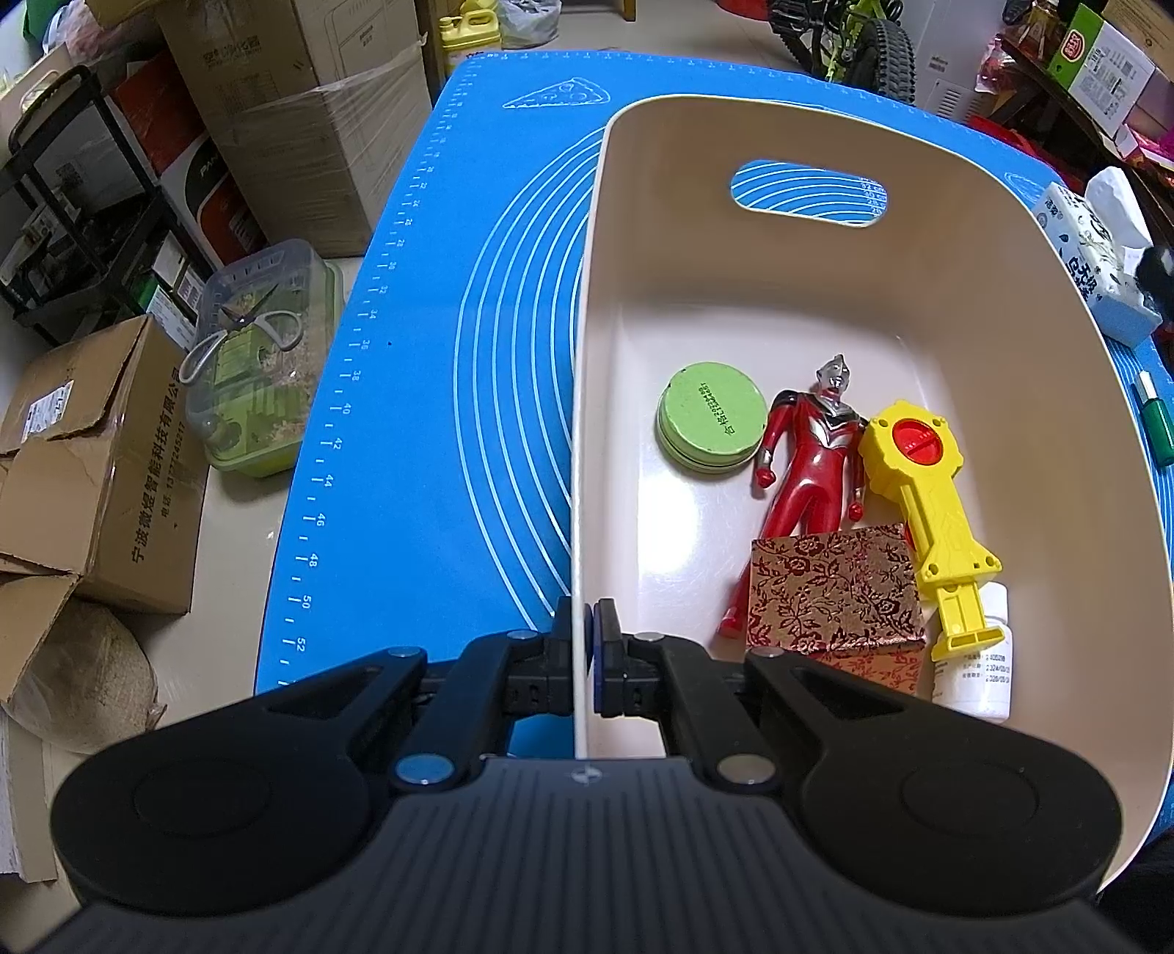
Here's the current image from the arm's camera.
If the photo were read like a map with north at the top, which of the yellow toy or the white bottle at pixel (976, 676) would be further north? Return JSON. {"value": "the yellow toy"}
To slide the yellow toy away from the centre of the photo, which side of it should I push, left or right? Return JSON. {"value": "left"}
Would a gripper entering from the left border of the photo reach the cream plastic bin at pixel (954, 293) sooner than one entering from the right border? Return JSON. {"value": "no"}
